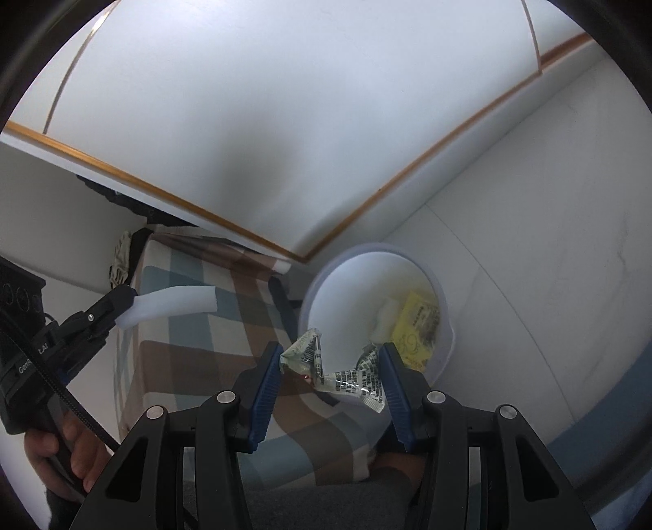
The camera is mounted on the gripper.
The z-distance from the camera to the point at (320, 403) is 34.7 centimetres.
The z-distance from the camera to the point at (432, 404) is 7.2 centimetres.
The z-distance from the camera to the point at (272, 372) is 9.7 centimetres.
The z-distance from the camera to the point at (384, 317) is 47.3 centimetres.
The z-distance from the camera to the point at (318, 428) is 28.1 centimetres.
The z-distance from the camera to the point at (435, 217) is 51.3 centimetres.
